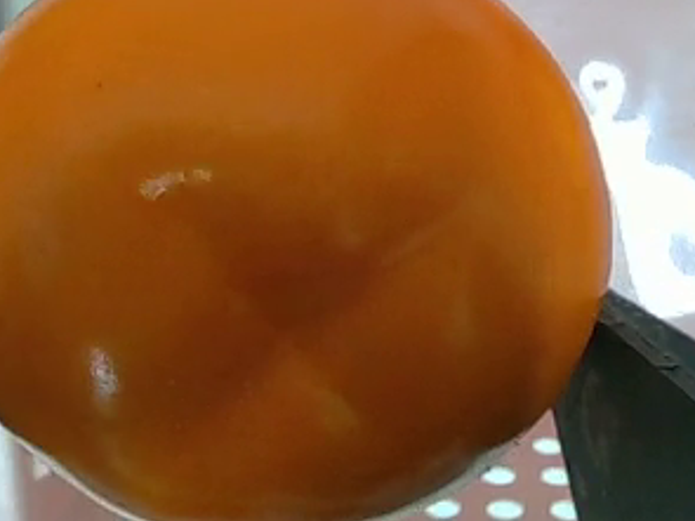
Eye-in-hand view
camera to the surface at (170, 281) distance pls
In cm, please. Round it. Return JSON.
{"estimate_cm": 9}
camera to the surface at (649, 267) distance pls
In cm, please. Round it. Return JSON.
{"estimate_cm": 27}
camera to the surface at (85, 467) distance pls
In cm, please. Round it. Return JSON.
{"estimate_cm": 10}
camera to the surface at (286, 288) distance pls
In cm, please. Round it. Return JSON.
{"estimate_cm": 9}
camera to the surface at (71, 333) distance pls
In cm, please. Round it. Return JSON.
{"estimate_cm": 9}
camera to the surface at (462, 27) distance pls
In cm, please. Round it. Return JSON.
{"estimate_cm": 10}
